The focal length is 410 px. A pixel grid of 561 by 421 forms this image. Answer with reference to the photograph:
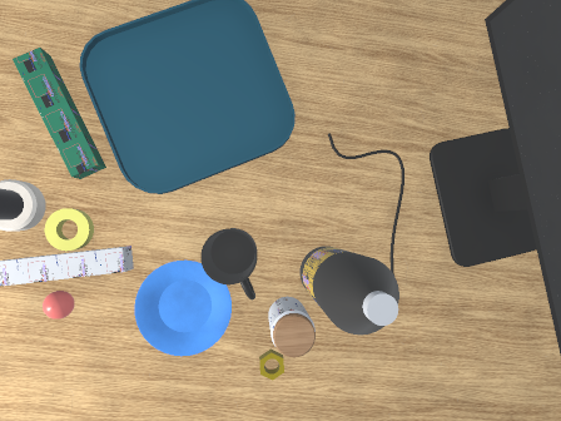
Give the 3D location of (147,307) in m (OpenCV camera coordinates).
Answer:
(-0.210, 0.154, 0.658)

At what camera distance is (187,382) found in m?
0.67

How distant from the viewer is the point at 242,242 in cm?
67.9

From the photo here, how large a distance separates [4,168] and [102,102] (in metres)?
0.18

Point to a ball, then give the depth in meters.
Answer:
(58,305), 0.623 meters

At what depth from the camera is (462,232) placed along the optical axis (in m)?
0.70

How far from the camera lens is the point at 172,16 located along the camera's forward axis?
2.255 ft

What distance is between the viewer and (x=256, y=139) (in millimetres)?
688

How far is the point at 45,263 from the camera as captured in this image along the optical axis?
24.41 inches

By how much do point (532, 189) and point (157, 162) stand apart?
57.2 cm

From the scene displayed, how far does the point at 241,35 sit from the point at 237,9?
4.4 cm

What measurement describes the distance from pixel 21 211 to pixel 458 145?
2.316ft

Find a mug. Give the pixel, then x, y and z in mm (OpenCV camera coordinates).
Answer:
(231,258), at (-80, 79, 677)

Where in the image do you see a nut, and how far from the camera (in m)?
(274, 371), 0.667 m

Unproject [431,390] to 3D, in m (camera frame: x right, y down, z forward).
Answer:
(0.259, 0.308, 0.693)

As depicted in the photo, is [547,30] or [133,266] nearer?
[547,30]

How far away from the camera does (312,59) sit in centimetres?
70.2

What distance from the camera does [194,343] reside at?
2.164 ft
